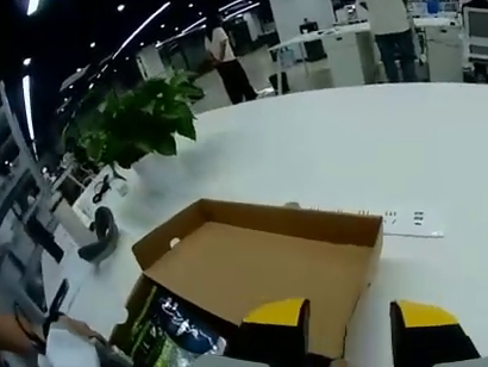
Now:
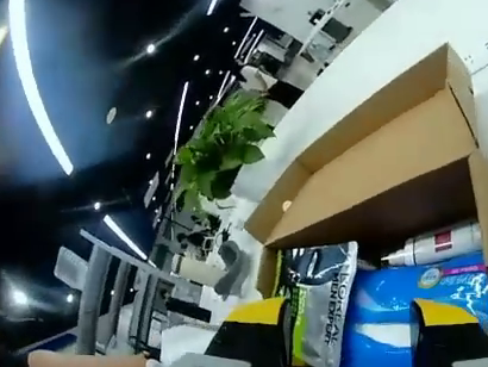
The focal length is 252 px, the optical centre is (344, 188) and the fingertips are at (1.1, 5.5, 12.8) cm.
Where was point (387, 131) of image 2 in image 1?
[286, 242]
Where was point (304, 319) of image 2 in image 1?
[164, 366]
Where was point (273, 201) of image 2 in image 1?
[161, 236]
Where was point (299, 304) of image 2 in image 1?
[163, 350]
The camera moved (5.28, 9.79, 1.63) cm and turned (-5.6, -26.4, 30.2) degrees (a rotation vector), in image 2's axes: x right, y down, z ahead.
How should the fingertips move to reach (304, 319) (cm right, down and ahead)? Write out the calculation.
Same point in image 1: (164, 366)
Lens distortion: too large to triangulate
Depth by eye ≈ 21.6 cm
Right of the camera ≈ -3.9 cm
Down from the camera ≈ 12.6 cm
Offset = (right, down, depth) - fingertips = (-3.9, 12.6, 21.6) - (1.1, 5.5, 12.8) = (-5.0, 7.1, 8.8) cm
Would closing now pinch that exact spot? no
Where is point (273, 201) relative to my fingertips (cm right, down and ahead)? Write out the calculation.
Same point in image 1: (161, 236)
Lens distortion: too large to triangulate
Depth by eye ≈ 36.1 cm
Right of the camera ≈ -10.5 cm
Down from the camera ≈ 1.9 cm
Offset = (right, down, depth) - fingertips = (-10.5, 1.9, 36.1) - (1.1, 5.5, 12.8) = (-11.6, -3.6, 23.3) cm
Would closing now pinch that exact spot? no
